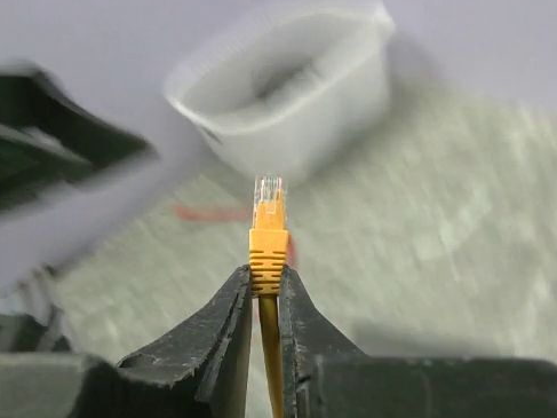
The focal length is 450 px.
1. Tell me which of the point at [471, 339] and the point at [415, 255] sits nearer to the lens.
the point at [471, 339]
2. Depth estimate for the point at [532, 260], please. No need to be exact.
50 centimetres
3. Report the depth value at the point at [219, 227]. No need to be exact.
72 centimetres
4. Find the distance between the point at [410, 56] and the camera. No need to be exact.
78 centimetres
